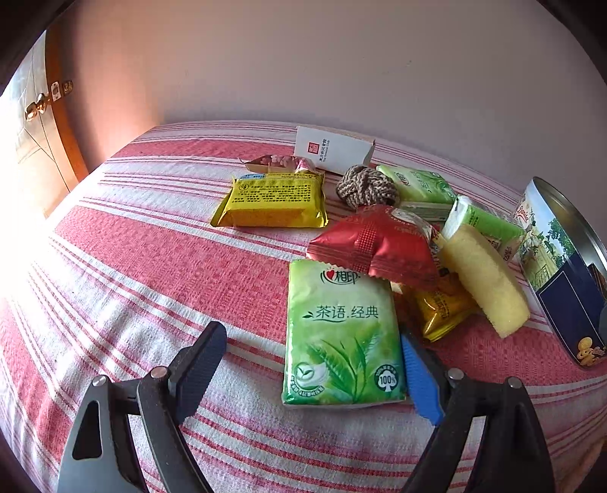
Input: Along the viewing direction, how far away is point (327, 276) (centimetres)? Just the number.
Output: 11
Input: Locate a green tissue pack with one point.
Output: (342, 334)
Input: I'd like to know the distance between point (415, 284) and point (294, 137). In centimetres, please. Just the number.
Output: 27
